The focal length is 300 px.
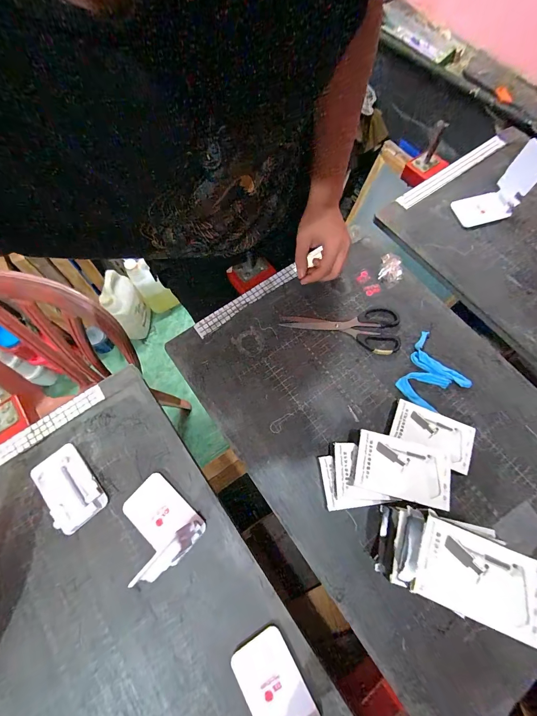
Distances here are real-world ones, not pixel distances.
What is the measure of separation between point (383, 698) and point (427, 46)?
181.1 centimetres

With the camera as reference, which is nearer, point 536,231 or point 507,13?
point 536,231

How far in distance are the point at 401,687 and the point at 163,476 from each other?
389 mm

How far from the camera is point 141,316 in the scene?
1320 mm

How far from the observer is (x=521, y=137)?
2.300ft

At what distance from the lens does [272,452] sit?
451mm

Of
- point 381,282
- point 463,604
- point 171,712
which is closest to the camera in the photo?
point 463,604

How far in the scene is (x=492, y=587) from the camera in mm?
282

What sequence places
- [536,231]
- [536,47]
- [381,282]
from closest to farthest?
[381,282]
[536,231]
[536,47]

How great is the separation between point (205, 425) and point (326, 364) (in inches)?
35.06

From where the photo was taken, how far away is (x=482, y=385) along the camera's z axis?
0.471 m

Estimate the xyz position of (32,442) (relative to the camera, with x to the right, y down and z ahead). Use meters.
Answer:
(-0.358, 0.129, 0.458)

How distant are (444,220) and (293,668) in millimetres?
790

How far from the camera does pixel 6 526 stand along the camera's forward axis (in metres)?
0.415

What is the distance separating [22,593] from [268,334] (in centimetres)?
48.5

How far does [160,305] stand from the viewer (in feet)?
4.783

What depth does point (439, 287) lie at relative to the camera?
57.1 centimetres

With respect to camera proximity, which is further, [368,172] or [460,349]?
[368,172]

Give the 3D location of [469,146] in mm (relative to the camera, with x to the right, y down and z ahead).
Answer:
(686, -722, 1030)

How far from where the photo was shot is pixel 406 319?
0.530 metres

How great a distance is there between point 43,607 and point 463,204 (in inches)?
39.69

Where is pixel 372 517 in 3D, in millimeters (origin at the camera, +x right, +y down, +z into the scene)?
(144, 222, 419)

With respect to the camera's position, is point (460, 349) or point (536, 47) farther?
point (536, 47)
